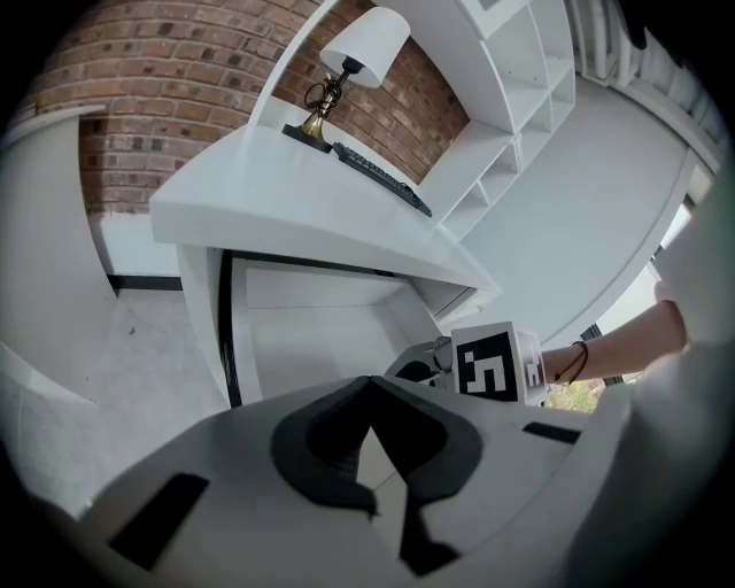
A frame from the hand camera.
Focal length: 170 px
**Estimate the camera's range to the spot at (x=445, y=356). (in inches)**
approximately 6.2 inches

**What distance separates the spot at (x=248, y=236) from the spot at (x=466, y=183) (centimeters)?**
approximately 80.7 centimeters

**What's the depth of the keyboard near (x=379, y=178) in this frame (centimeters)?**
approximately 44.1 centimeters

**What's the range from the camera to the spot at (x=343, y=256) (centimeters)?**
approximately 7.6 centimeters

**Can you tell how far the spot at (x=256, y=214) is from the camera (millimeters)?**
approximately 46 millimeters

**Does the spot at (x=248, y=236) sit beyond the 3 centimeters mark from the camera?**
yep

